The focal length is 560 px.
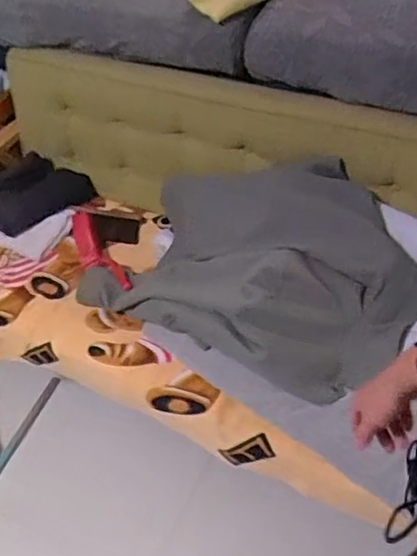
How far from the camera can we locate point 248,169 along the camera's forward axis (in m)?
1.40

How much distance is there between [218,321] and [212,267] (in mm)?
137

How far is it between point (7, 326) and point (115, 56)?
0.73 m

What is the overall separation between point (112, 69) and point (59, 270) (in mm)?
537

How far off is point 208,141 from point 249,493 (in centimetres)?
99.6

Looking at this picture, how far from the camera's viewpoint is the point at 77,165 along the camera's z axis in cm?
160.8

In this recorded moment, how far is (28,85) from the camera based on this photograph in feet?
5.16

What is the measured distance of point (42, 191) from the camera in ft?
5.15

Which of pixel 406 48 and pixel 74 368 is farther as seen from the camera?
pixel 74 368

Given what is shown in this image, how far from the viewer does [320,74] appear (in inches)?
46.79

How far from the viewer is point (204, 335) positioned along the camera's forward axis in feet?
3.69

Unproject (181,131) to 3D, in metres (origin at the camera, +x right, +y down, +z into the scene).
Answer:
(-0.068, -0.366, 1.399)

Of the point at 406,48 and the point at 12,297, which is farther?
the point at 12,297

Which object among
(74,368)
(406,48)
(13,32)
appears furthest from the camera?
(13,32)

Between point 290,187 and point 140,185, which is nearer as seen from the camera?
point 290,187

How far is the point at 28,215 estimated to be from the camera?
5.104ft

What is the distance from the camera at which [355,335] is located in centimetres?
106.8

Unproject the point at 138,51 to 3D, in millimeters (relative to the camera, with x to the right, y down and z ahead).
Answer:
(-172, -558, 1370)

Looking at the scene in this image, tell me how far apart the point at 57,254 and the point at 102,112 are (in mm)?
403

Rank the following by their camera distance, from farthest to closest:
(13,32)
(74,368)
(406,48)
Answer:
(13,32) > (74,368) > (406,48)

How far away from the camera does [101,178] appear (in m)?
1.58

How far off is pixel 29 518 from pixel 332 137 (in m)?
1.23

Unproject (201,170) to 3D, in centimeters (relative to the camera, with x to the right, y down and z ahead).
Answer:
(-1.7, -28.0, 145.7)
